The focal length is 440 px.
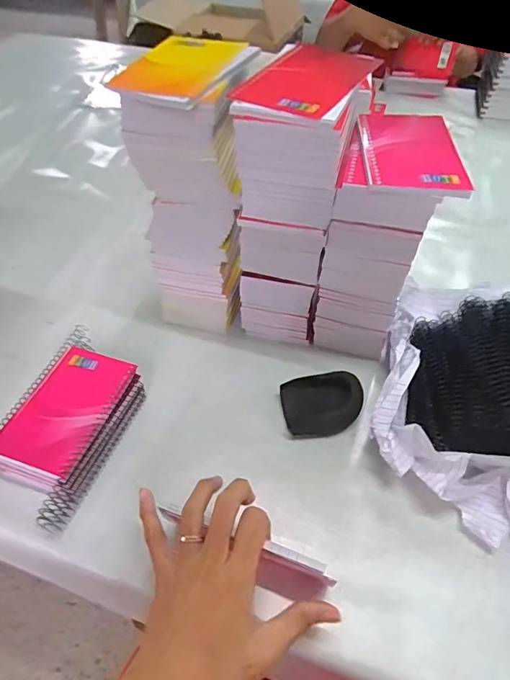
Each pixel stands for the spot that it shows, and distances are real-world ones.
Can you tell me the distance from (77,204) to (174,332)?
35.4 cm

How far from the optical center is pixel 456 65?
3.081 feet

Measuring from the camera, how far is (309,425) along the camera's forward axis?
463 millimetres

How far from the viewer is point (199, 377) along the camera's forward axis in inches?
20.13

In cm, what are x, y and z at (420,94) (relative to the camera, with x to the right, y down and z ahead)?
(36.6, -54.2, 98.2)

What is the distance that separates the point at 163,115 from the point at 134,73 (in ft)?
0.164

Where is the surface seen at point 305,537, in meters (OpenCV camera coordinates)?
(0.044, 0.172, 0.388)

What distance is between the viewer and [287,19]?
3.584ft

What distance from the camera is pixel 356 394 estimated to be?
0.467 meters

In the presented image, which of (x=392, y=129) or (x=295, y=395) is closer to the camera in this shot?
(x=392, y=129)

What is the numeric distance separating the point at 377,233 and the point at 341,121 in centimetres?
11.5

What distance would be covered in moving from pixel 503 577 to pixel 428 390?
0.169m

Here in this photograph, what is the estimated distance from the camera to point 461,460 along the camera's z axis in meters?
0.382

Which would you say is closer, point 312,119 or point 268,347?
point 312,119

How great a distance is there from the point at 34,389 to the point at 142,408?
0.352 ft

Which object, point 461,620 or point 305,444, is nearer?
point 461,620

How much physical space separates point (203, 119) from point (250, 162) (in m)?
0.051

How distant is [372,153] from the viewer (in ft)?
1.240

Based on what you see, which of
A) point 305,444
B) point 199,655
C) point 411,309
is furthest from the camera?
point 411,309

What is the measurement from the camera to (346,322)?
494 millimetres

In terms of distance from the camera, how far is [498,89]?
874mm

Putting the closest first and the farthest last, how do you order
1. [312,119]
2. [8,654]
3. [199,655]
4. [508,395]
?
[199,655] → [312,119] → [508,395] → [8,654]

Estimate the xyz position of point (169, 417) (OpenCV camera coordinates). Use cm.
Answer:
(-9.1, 8.3, 47.5)
